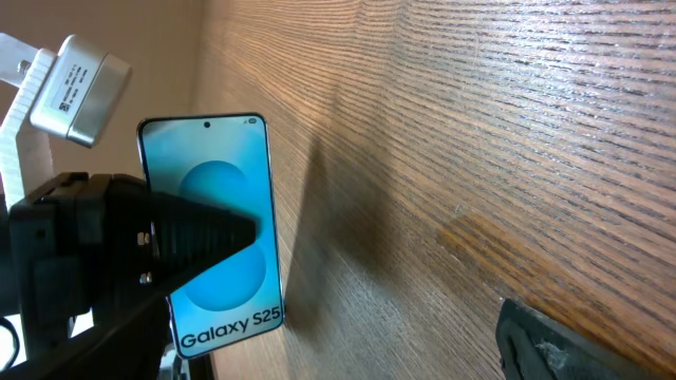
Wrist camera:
Ignoring left-right and up-down, how far ahead of the fingers along the approach axis is the phone?
10.6 cm
Where does the phone sit laterally compared with the fingertips?
7.1 cm to the left
Based on the wrist camera, what up or down move of the end effector aligns it with the phone?
1.2 cm up
